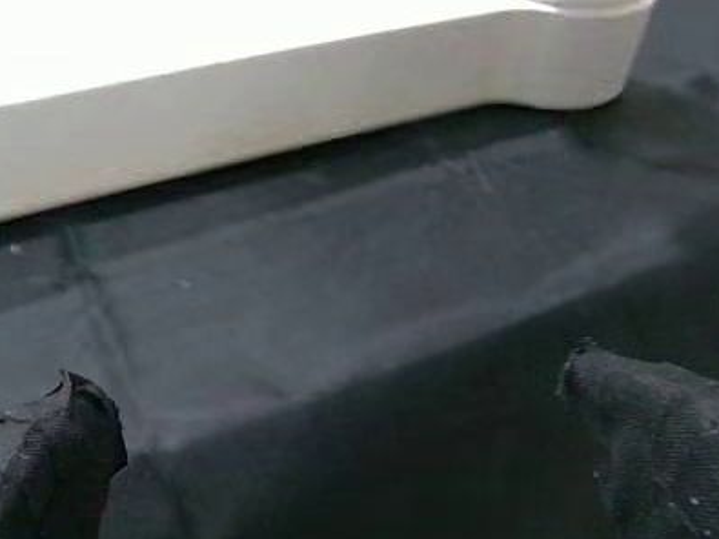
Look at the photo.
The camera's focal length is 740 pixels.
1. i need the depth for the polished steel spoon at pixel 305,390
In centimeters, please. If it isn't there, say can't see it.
can't see it
